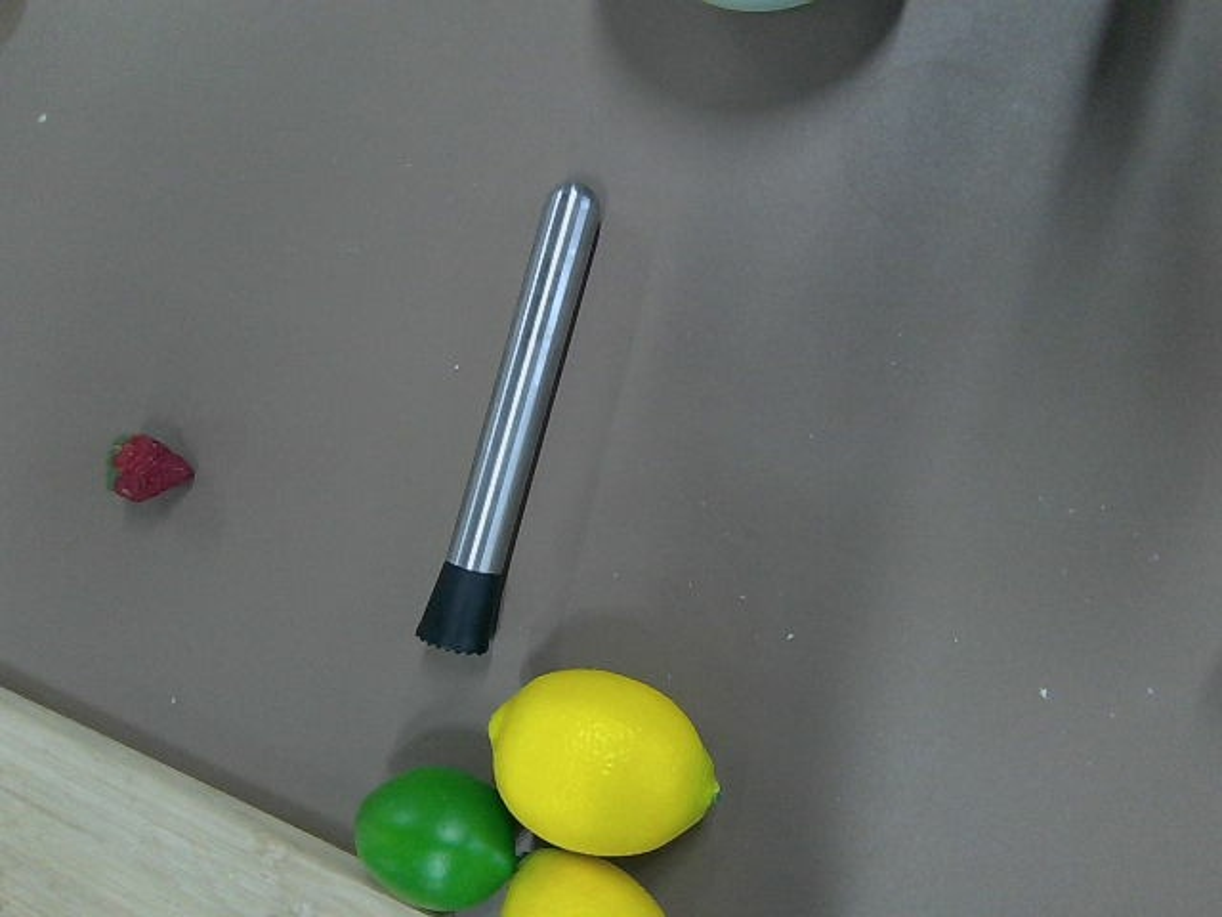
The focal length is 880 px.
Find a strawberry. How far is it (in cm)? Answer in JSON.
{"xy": [142, 467], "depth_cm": 41.6}
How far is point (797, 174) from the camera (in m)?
0.38
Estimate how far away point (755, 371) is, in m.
0.37
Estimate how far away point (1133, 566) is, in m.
0.34
